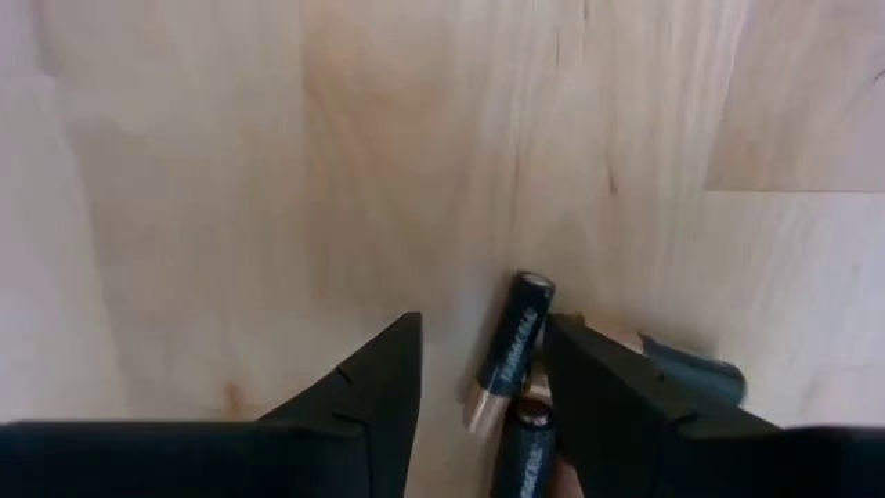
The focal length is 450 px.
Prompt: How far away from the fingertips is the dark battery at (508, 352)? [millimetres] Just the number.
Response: 7

